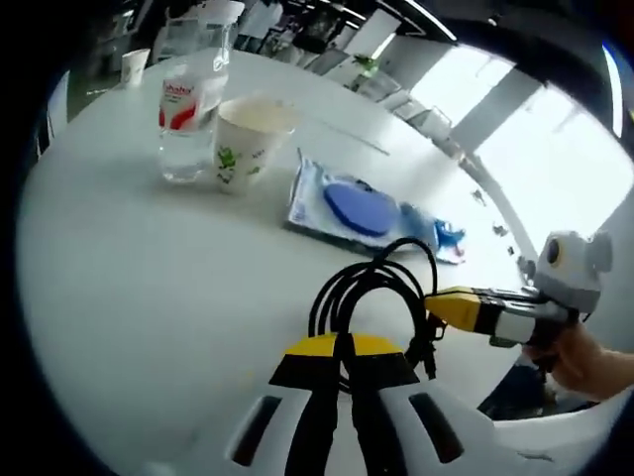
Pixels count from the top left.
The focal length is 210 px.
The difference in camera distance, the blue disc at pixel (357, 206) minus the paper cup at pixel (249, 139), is 12.8 cm.
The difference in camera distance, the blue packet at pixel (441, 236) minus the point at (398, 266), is 17.4 cm.
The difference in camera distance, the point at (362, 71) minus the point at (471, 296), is 232.1 cm.
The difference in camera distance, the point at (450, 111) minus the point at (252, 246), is 238.6 cm.
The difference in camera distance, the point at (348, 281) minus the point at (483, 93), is -182.2 cm.
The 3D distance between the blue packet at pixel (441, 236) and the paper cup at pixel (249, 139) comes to 33.9 cm.
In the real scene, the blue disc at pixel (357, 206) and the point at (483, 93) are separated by 358.3 cm, point to point.
